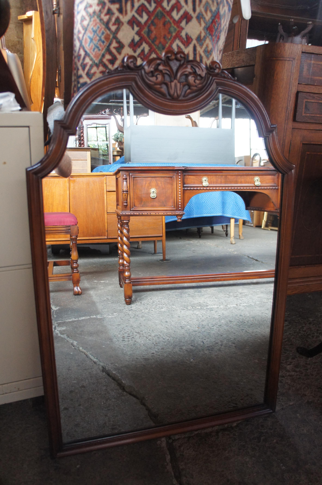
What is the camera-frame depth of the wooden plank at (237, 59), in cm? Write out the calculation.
Edge pixels: (222, 61), (255, 55)
Actual size across the view: about 14.7 cm
Size in pixels = sqrt((255 - 222)^2 + (61 - 55)^2) = 34 px
Focal length: about 310 px
Depth = focal length * actual size / size in pixels = 310 * 14.7 / 34 = 134.0 cm
